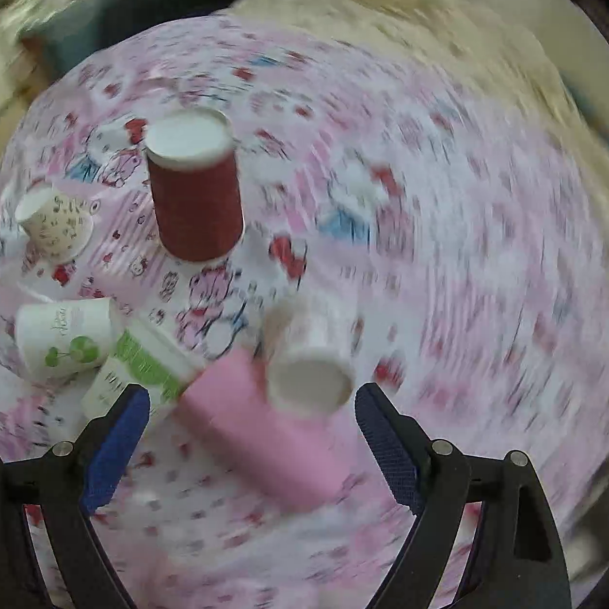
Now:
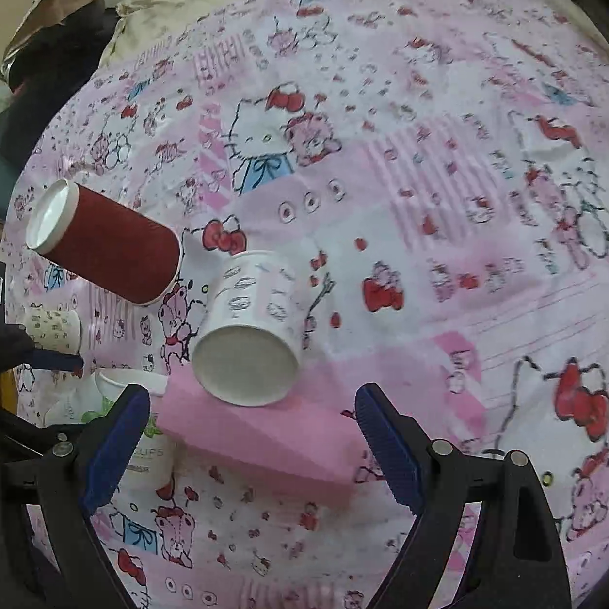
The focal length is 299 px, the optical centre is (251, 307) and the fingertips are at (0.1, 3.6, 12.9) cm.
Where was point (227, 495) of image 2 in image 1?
[187, 474]
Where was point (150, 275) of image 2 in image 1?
[213, 244]
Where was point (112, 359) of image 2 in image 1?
[115, 291]
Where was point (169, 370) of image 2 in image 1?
[181, 336]
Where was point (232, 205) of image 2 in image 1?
[308, 236]
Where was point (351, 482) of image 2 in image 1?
[333, 495]
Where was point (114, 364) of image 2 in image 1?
[115, 298]
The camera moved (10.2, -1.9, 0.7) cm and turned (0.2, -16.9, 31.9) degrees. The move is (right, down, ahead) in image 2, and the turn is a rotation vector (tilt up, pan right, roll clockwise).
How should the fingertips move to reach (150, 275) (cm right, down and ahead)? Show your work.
In image 1: (213, 244)
Lens distortion: small
Corrected for the turn = (213, 244) rotated by (-0.2, 16.9, -31.9) degrees = (270, 251)
Disparity in x = 270 - 150 = 120 px
Pixels from centre = 270 - 251 = 19 px
Depth = (focal length × move right - pixels from centre × move ahead) / disparity = (299 × 10.2 - 19 × 0.7) / 120 = (3049.8 - 13.3) / 120 = 3036.5 / 120 = 25.3 cm
Right of the camera ≈ -9.0 cm
Down from the camera ≈ -2.8 cm
From the fingertips = (right, down, depth) - fingertips = (-9.0, -2.8, 25.3) - (0.1, 3.6, 12.9) = (-9.1, -6.4, 12.4) cm
If I closed now, would that point be between the fingertips? no
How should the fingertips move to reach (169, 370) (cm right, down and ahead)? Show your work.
In image 1: (181, 336)
Lens distortion: small
Corrected for the turn = (181, 336) rotated by (-0.2, 16.9, -31.9) degrees = (292, 345)
Disparity in x = 292 - 169 = 123 px
Pixels from centre = 292 - 251 = 41 px
Depth = (focal length × move right - pixels from centre × move ahead) / disparity = (299 × 10.2 - 41 × 0.7) / 123 = (3049.8 - 28.7) / 123 = 3021.1 / 123 = 24.6 cm
Right of the camera ≈ -7.0 cm
Down from the camera ≈ 5.4 cm
From the fingertips = (right, down, depth) - fingertips = (-7.0, 5.4, 24.6) - (0.1, 3.6, 12.9) = (-7.1, 1.8, 11.7) cm
If I closed now, would that point be between the fingertips? no
